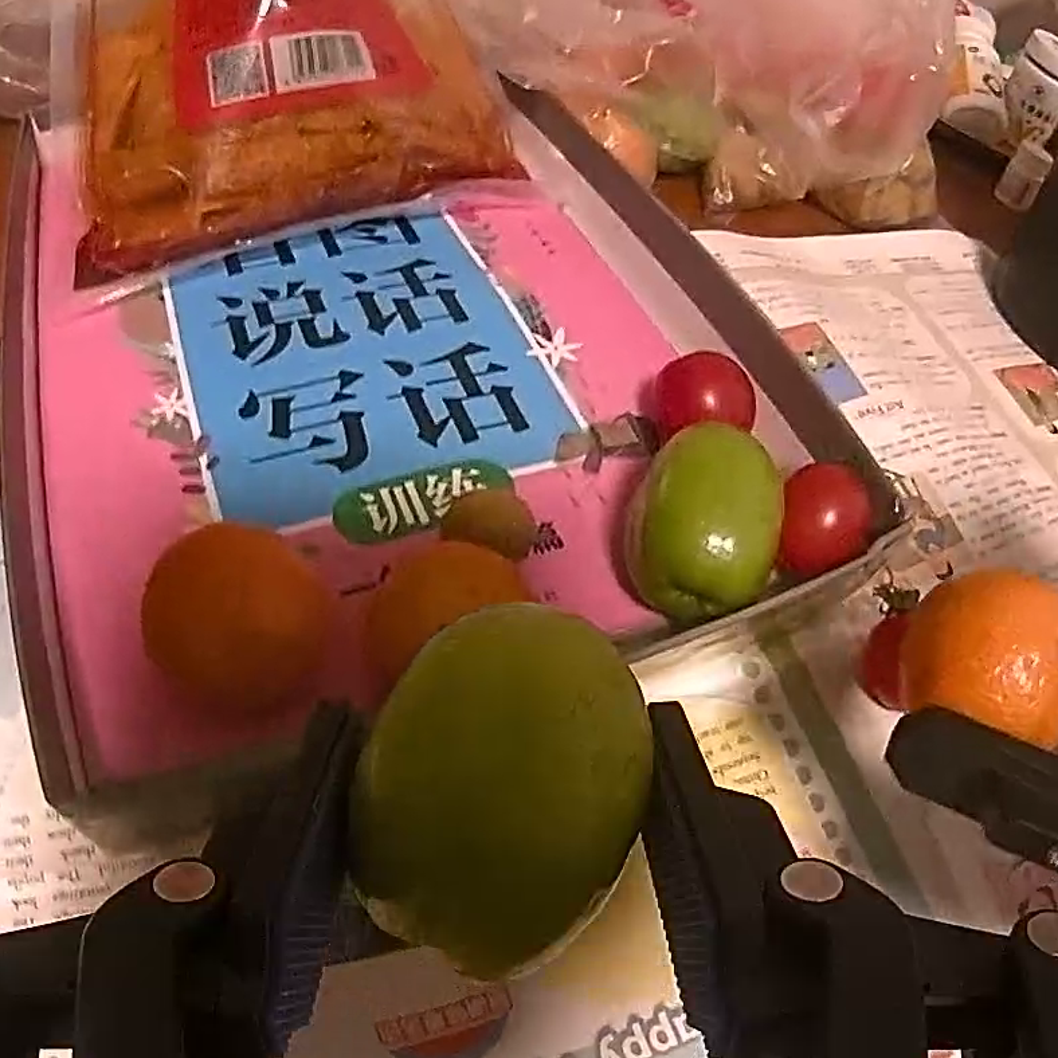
1. How much distance separates the camera from the pink book?
Close to 25.1 cm.
2. Of the smaller green fruit at [705, 520] and the big green fruit at [502, 786], which lies nearer to the camera?
The big green fruit, by the look of it.
3. How far is the red-labelled snack bag from me, looking through this camera?
It's 24.4 cm away.
4. Estimate how far from the lens the little kiwi is.
I'd estimate 20.5 cm.
